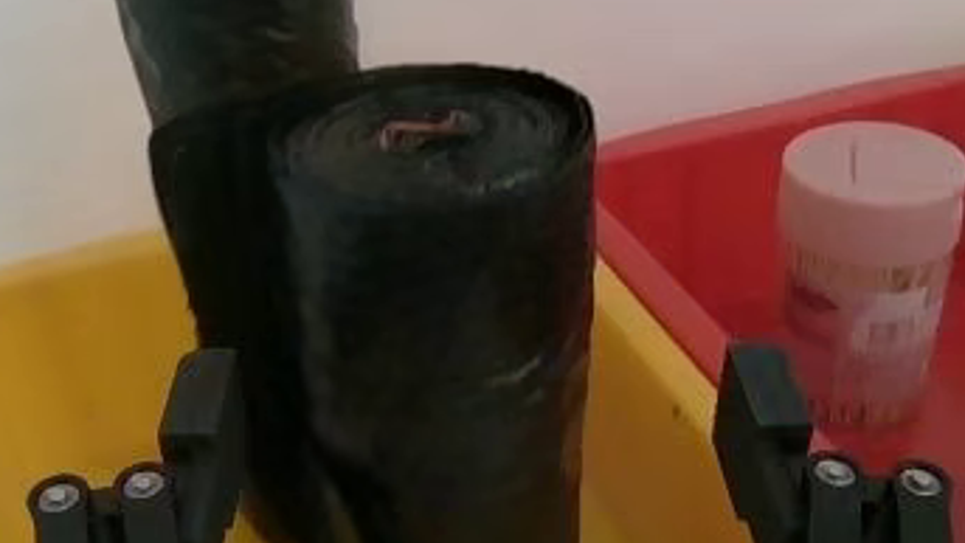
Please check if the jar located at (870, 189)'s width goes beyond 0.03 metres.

Yes

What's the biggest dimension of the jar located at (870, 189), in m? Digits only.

0.092

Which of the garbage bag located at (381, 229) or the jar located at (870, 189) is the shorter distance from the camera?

garbage bag

